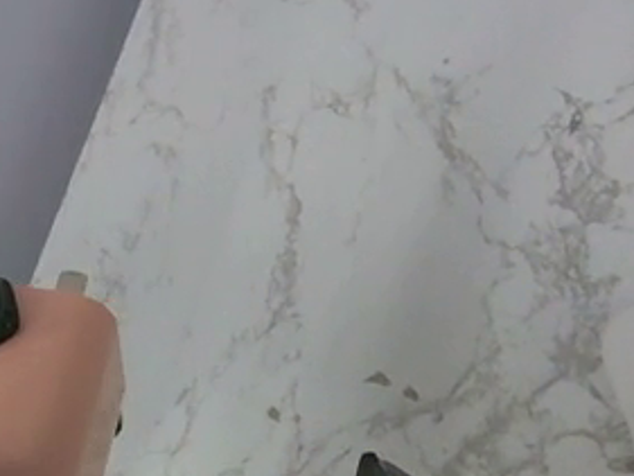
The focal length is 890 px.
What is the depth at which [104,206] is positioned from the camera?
2.068 ft

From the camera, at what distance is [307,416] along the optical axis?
1.415ft

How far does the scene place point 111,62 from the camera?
0.76 m

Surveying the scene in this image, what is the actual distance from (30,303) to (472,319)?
265mm

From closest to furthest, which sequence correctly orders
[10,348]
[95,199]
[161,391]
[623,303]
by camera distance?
[10,348]
[623,303]
[161,391]
[95,199]

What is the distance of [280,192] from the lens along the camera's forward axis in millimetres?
516

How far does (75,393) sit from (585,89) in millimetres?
318

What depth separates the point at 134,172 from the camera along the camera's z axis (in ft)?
2.05

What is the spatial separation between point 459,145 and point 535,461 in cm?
16.3

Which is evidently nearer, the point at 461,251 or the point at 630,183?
the point at 630,183

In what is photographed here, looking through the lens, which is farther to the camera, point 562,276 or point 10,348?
point 562,276

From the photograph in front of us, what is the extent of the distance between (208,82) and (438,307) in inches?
10.70

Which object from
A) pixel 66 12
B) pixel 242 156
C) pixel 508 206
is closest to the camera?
pixel 508 206

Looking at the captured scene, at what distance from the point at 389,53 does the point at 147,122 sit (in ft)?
0.68

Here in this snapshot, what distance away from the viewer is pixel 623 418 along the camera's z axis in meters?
0.34

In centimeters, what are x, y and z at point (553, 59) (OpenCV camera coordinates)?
(10.5, -7.9, 43.6)

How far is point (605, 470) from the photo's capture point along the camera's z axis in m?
0.34

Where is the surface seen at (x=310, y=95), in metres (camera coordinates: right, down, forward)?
(-0.006, -0.082, 0.537)

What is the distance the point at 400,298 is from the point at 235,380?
0.342ft

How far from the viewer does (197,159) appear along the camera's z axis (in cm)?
58.2

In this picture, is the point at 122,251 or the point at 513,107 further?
the point at 122,251

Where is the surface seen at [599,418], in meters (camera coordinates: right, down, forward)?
(0.105, 0.069, 0.345)

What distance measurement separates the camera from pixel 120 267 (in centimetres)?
58.6
